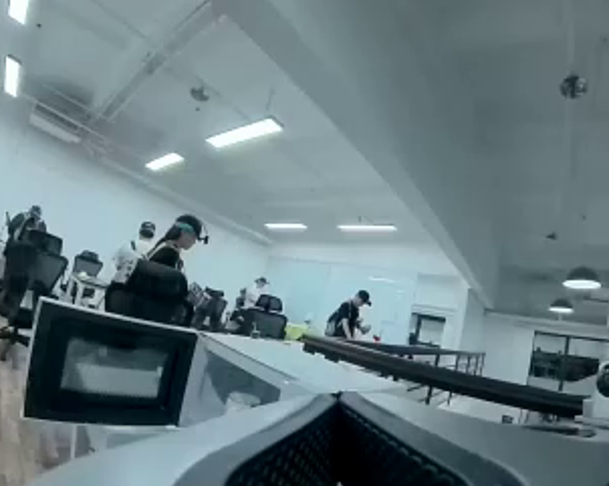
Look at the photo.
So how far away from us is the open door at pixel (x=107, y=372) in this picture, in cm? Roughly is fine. 55 cm
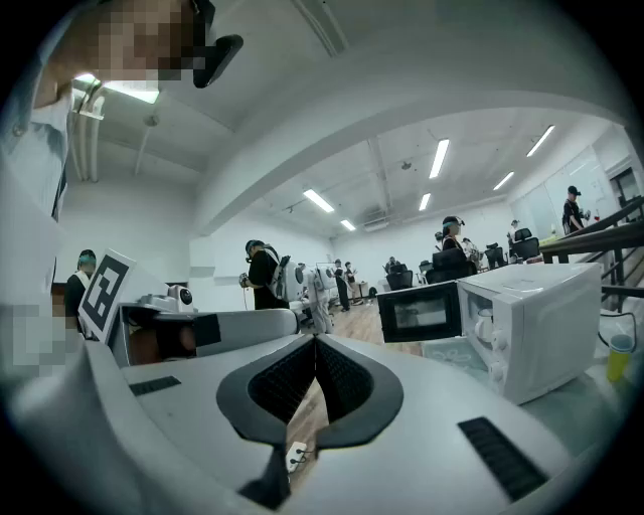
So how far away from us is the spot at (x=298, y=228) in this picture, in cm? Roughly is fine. 466 cm
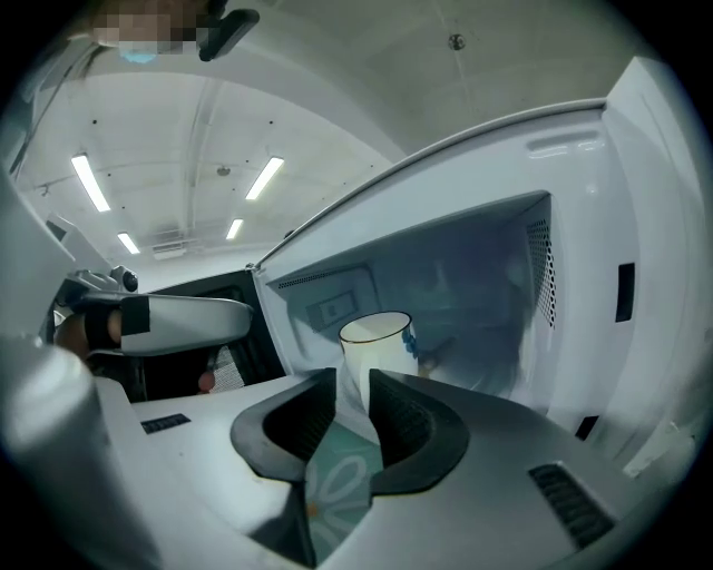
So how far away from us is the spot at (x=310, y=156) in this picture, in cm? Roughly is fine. 282 cm
